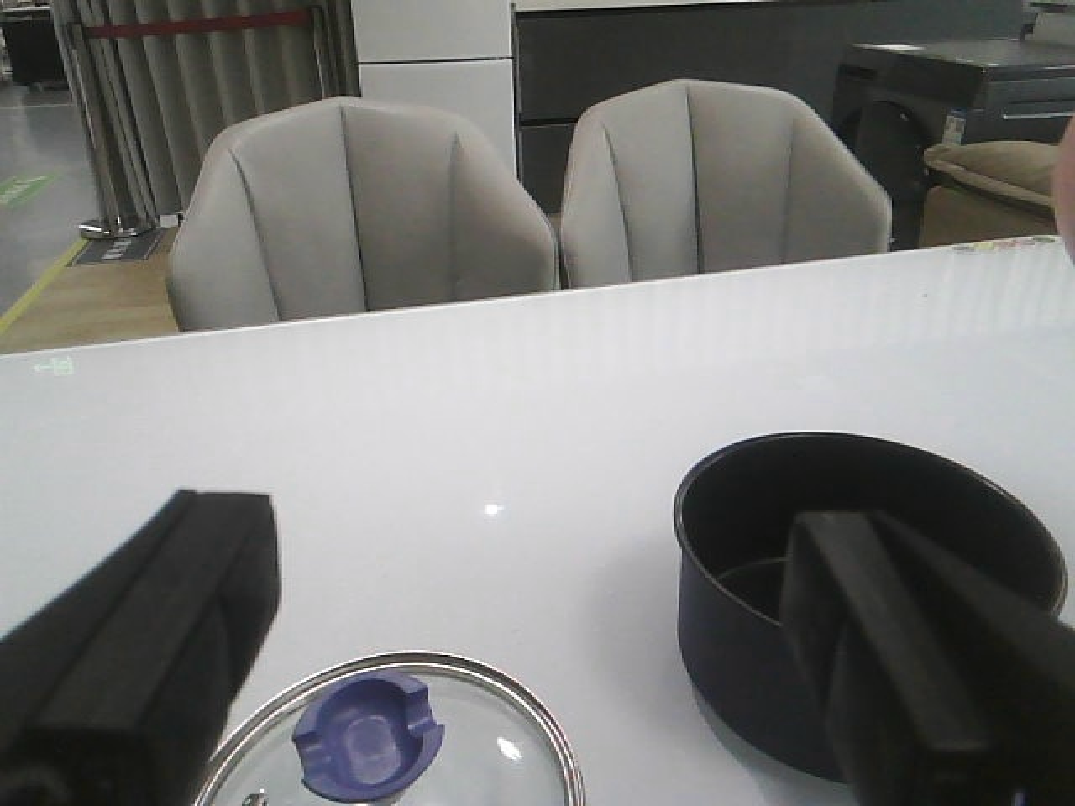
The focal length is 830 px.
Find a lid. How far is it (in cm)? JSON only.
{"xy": [405, 729], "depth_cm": 34.6}
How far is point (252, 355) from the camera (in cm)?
79.0
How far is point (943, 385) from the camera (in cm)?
70.4
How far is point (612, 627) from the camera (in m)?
0.460
